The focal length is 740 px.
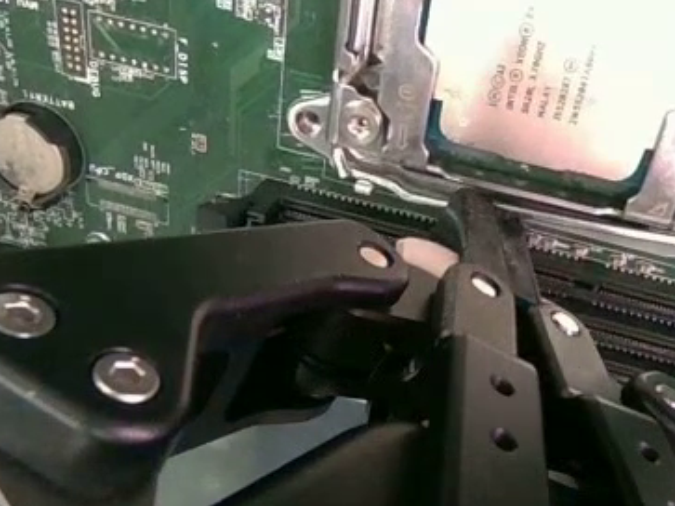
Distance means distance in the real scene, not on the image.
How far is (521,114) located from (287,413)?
0.070 m

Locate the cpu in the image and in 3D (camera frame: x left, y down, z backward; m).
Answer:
[569,47], at (-0.041, -0.036, -0.127)

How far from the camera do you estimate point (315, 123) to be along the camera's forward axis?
0.529 ft

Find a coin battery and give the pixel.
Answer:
(30, 153)

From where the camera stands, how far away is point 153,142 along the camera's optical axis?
0.176m

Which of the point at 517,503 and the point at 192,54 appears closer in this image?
the point at 517,503

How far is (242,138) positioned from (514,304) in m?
0.078

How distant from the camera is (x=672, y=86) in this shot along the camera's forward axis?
4.92 inches

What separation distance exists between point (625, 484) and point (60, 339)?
0.063 metres

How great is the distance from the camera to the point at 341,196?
0.167 metres

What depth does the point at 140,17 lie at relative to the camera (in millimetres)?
161

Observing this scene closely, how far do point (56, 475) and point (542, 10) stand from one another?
0.103m

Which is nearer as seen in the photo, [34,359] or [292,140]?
[34,359]

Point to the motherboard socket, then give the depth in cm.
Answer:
[374,36], 14.0 cm

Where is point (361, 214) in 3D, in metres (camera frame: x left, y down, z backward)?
(-0.006, -0.008, -0.164)

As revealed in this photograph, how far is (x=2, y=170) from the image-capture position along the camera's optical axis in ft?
0.610

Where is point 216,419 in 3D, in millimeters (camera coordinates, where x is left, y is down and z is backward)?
(16, 22, -99)

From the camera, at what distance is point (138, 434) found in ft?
0.223

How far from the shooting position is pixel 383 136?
149 millimetres

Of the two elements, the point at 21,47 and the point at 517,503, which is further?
the point at 21,47
